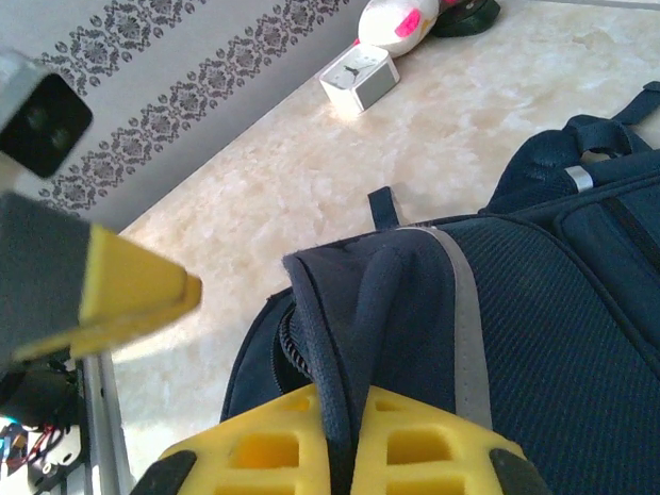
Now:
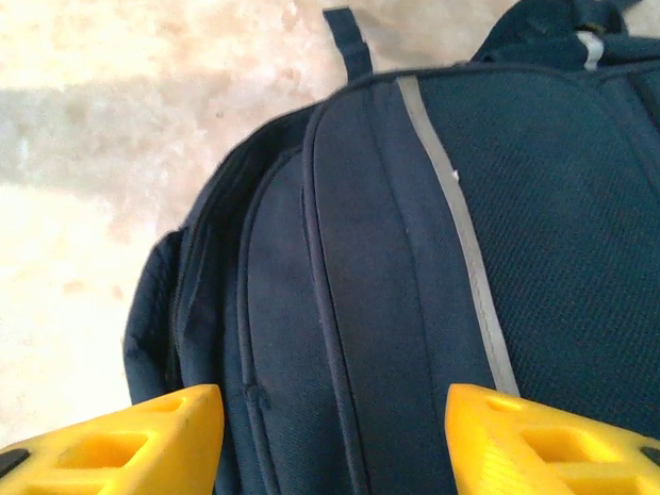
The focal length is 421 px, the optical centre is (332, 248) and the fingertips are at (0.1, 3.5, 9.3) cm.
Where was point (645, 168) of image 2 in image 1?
[594, 283]
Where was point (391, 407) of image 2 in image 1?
out of view
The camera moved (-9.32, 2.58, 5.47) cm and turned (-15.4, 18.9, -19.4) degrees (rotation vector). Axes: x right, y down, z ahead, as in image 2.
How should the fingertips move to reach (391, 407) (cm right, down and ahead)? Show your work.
Same point in image 1: out of view, so can't triangulate
Estimated depth ≈ 14.3 cm
Right of the camera = (x − centre x) × depth ÷ focal length = (391 − 332) × 14.3 ÷ 421 = 2.0 cm
Down from the camera = (y − centre y) × depth ÷ focal length = (407 − 248) × 14.3 ÷ 421 = 5.4 cm
Offset = (right, down, depth) − fingertips = (2.0, 5.4, 14.3) − (0.1, 3.5, 9.3) = (1.9, 1.9, 5.0) cm
If I closed now, would that point be between the fingertips? no
